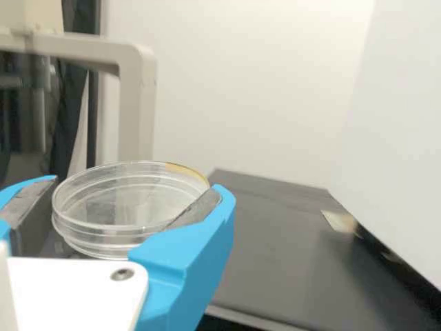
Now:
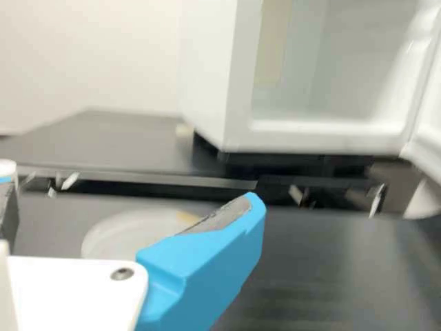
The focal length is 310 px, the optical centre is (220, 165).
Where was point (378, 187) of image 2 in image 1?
out of view
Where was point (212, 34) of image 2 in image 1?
out of view
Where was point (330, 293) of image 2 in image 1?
out of view
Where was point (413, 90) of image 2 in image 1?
out of view
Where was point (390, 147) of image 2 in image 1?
out of view
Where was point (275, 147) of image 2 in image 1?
out of view
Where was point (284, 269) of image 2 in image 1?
out of view
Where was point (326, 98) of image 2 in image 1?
out of view
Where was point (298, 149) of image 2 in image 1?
out of view
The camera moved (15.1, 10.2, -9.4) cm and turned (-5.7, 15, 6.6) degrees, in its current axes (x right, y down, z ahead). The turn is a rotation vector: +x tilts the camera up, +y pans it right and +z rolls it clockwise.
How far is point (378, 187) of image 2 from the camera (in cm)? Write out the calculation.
In image 1: out of view, so can't triangulate
Depth by eye ≈ 45.1 cm
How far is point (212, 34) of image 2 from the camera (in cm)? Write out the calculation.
In image 1: out of view, so can't triangulate
Depth by eye ≈ 44.1 cm
